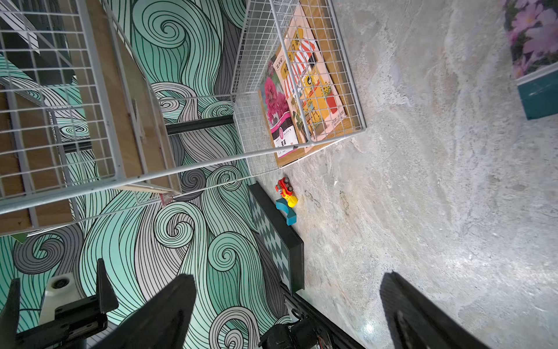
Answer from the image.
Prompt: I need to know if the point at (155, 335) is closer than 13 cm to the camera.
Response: yes

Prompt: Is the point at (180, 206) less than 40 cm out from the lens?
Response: no

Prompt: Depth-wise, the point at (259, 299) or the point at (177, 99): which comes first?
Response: the point at (177, 99)

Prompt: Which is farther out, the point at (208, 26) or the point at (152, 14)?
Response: the point at (208, 26)

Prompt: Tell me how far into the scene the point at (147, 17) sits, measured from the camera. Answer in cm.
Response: ~43.2 cm

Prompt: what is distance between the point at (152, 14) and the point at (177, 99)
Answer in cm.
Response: ~29.8 cm

